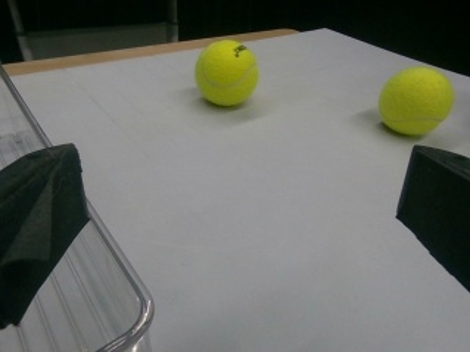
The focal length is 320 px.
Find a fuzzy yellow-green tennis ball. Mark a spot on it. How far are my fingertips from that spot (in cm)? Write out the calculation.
Where the fingertips would meet: pixel (242, 161), depth ≈ 10.8 cm
Fuzzy yellow-green tennis ball: pixel (416, 102), depth ≈ 30.0 cm
Ahead = object depth − fingertip depth = 30.0 − 10.8 = 19.2 cm
Right of the fingertips ≈ 17.2 cm
Down from the fingertips ≈ -6.4 cm
Total distance = √(ahead² + right² + down²) = √(19.2² + 17.2² + (-6.4)²) = 26.6 cm
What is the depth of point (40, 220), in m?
0.068
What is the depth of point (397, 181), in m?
0.272
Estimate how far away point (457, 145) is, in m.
0.335
